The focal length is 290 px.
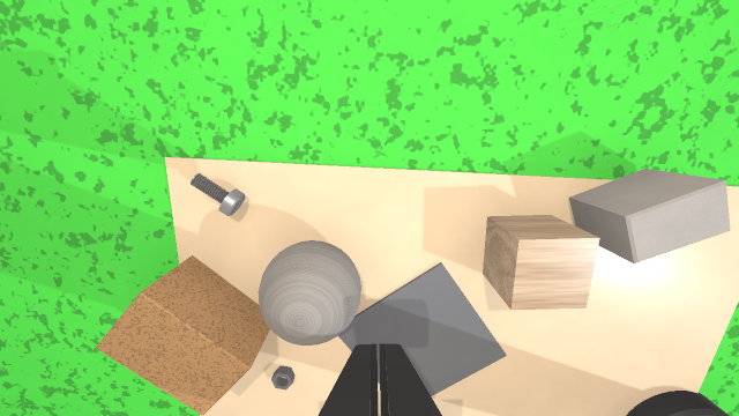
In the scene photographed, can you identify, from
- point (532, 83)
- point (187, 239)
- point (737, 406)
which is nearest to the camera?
point (532, 83)

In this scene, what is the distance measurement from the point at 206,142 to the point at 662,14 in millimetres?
310

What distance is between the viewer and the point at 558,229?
183 millimetres

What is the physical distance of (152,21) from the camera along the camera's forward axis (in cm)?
18.2

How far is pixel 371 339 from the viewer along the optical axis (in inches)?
9.43

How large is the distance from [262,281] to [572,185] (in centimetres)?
22.3

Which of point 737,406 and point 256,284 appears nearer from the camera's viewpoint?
point 256,284

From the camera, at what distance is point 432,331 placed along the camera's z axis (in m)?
0.237

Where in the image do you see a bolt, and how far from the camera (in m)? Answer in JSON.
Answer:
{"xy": [219, 194], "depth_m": 0.196}

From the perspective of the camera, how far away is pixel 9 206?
0.215 metres

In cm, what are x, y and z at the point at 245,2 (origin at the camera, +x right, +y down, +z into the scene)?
(-7.8, -12.8, 18.0)

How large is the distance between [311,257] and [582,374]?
0.863 feet

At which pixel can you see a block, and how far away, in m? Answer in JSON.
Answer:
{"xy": [652, 213], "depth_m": 0.160}

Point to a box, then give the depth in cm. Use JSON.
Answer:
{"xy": [188, 335], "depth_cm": 17.8}

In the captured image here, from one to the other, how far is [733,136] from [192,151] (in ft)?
1.249

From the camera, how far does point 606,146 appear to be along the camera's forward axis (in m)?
0.202

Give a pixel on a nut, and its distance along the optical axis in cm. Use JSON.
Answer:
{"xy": [284, 380], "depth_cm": 25.1}

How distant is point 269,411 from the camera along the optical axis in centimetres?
26.3

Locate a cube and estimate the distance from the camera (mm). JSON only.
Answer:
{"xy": [539, 261], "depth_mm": 172}

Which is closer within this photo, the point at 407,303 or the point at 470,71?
the point at 470,71

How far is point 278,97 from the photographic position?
0.194m

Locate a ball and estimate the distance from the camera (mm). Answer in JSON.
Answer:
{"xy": [310, 292], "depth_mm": 160}

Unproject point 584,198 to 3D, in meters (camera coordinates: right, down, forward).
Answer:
(0.149, -0.007, 0.198)
